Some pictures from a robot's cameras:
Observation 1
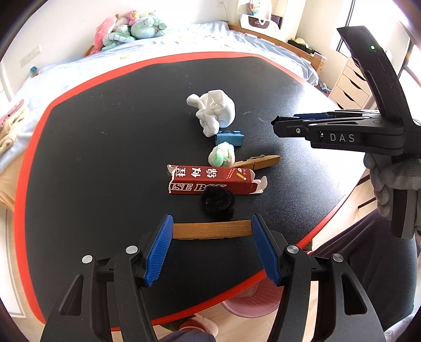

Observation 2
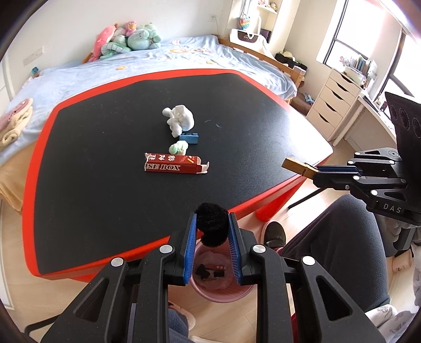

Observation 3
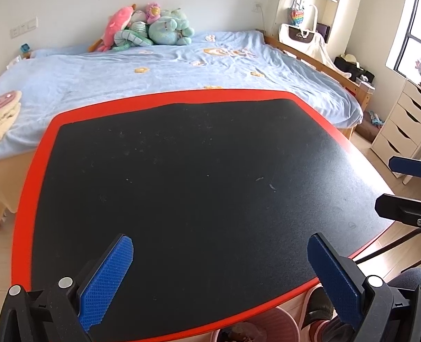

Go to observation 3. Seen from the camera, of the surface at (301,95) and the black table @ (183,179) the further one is the surface at (301,95).
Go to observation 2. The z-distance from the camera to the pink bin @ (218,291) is 0.458 m.
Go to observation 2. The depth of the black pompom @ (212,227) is 0.110 m.
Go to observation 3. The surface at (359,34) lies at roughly 1.462 m from the camera.
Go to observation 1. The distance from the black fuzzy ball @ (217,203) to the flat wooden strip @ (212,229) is 0.022 m.
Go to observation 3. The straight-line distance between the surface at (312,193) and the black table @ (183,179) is 0.214 m.
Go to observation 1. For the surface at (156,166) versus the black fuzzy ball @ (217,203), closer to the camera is the black fuzzy ball @ (217,203).
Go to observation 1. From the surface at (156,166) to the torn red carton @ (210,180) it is 0.061 m.
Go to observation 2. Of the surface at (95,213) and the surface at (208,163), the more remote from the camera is the surface at (208,163).
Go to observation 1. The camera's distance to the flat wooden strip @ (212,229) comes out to 0.125 m.
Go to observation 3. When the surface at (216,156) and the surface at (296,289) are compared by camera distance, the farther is the surface at (216,156).
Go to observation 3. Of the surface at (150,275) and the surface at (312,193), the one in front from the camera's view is the surface at (150,275).
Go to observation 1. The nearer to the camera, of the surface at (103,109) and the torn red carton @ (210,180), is the torn red carton @ (210,180).
